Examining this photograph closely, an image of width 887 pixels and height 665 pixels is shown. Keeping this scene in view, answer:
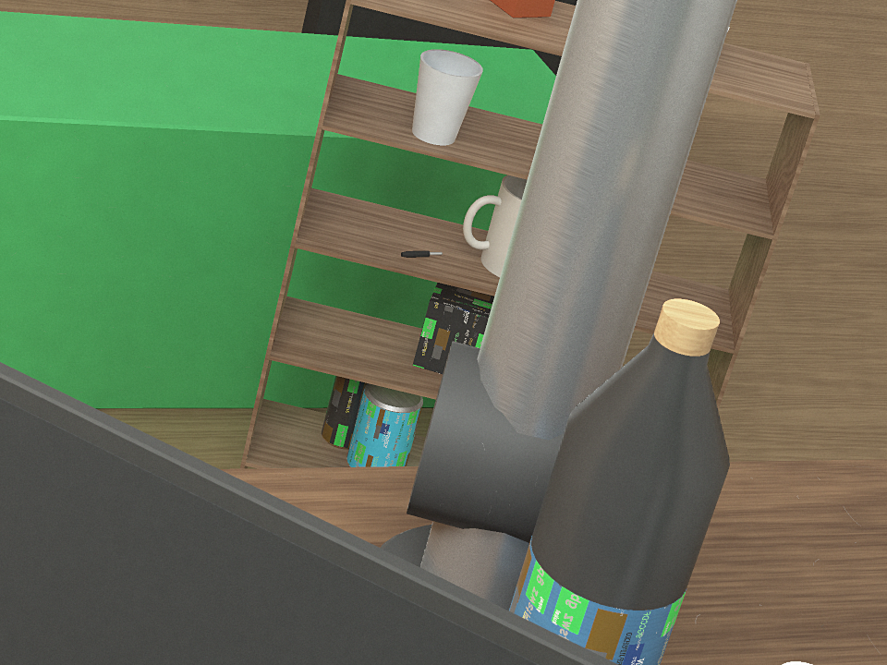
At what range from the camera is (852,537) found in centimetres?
159.5

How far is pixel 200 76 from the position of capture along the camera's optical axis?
9.845 ft

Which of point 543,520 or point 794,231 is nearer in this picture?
point 543,520

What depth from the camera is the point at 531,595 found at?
1200mm

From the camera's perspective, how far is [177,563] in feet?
2.58

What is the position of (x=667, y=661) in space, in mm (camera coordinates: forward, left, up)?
(1412, -141, -208)

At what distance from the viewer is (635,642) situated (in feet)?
3.90

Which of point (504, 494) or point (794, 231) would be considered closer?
point (504, 494)

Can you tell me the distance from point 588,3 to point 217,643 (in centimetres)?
50.8

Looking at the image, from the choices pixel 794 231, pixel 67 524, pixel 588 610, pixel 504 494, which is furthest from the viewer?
pixel 794 231

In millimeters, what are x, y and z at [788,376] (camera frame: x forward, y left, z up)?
(3601, -555, -71)

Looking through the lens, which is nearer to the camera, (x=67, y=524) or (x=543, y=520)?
(x=67, y=524)

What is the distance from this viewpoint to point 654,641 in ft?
3.93

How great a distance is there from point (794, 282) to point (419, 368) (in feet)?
4.49

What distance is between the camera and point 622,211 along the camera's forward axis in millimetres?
1211

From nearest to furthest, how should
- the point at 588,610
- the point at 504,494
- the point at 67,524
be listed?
the point at 67,524 → the point at 588,610 → the point at 504,494

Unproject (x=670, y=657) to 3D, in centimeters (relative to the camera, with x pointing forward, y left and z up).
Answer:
(141.7, -14.4, -20.6)

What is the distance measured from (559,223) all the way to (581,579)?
0.642 feet

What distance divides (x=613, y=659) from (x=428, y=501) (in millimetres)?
161

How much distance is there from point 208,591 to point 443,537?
553 mm

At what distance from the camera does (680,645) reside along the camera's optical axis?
4.694 ft

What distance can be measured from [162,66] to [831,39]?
244.1cm

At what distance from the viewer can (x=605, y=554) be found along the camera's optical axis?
116.0cm
